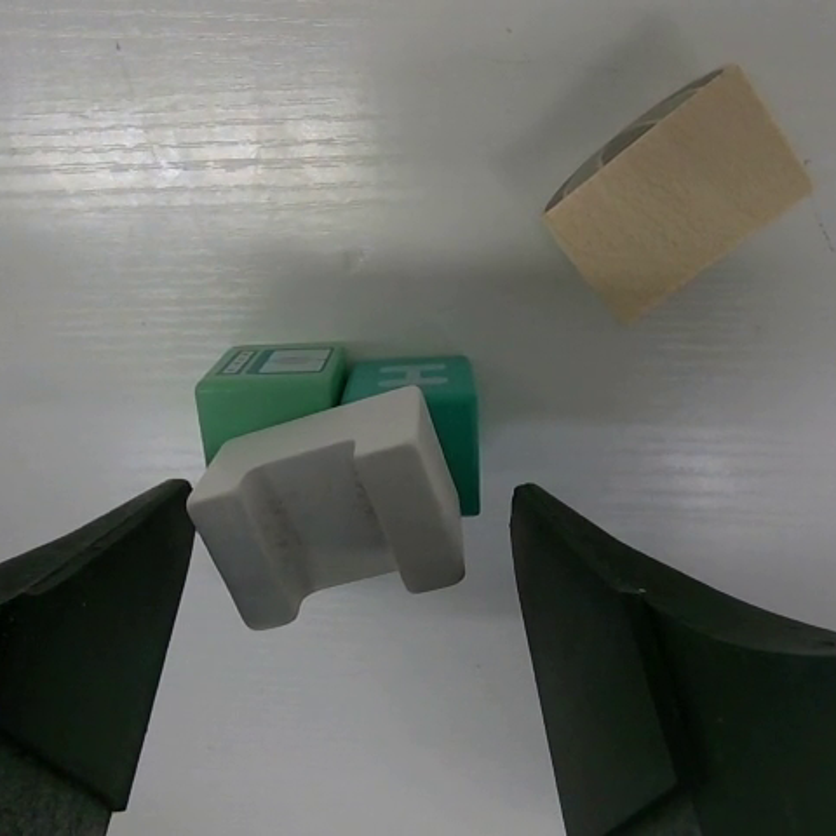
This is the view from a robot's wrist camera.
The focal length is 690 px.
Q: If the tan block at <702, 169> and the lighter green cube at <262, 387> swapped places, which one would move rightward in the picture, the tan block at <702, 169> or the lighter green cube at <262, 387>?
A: The lighter green cube
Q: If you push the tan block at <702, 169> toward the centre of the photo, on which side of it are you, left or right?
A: Right
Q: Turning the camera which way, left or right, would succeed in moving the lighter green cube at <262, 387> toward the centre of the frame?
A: Left
